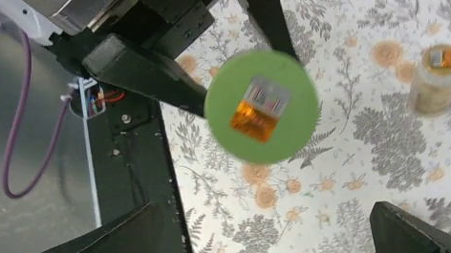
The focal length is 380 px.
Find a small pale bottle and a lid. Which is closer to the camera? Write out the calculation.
Small pale bottle: pixel (435, 83), depth ~ 39.5 cm
Lid: pixel (261, 100), depth ~ 15.8 cm
Depths: 15.8 < 39.5
Answer: lid
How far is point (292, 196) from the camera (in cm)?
48.4
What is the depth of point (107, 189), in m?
0.556
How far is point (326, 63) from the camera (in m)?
0.529
